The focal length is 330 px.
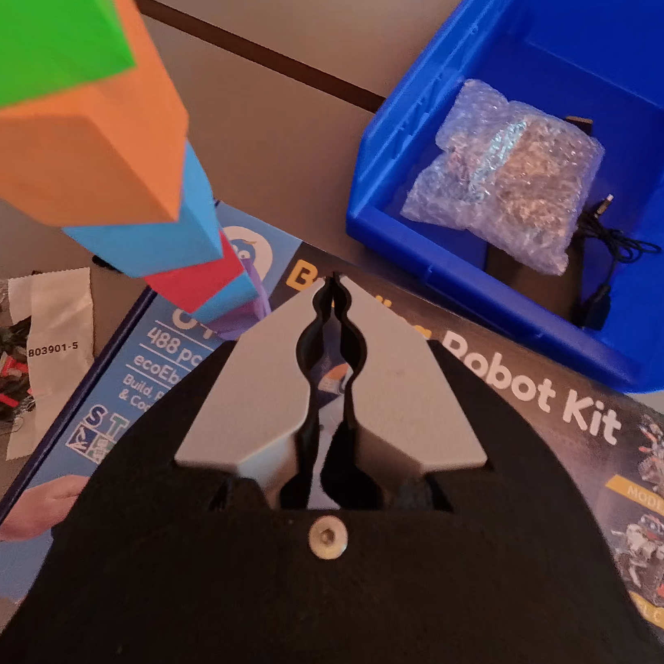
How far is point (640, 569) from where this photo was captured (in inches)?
6.54

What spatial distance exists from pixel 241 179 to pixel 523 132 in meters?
0.21

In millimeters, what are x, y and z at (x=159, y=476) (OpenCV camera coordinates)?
(-32, 26, 63)

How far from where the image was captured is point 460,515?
58 mm

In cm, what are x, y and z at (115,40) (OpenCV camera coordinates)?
(-2.6, -3.6, 3.8)

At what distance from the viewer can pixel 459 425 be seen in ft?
0.24

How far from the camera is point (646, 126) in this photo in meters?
0.28

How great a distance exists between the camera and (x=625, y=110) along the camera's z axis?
28.4 cm

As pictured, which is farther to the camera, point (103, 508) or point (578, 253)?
point (578, 253)

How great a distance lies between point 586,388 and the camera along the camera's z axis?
0.599ft

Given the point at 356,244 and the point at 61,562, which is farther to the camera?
the point at 356,244

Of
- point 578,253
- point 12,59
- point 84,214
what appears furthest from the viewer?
point 578,253

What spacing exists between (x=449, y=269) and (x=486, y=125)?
0.11m

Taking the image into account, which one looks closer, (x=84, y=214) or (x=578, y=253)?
(x=84, y=214)

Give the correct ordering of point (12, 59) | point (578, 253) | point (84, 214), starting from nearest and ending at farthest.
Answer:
point (12, 59) < point (84, 214) < point (578, 253)

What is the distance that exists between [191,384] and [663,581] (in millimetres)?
235

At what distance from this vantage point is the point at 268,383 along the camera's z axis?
0.08 m

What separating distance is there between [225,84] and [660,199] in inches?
14.90

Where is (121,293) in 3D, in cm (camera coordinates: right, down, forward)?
(-15.8, -3.0, 24.5)

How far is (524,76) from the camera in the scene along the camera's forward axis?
0.29 metres

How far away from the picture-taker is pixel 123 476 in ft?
0.21

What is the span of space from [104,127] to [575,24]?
1.343 ft

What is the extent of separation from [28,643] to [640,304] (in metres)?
0.31
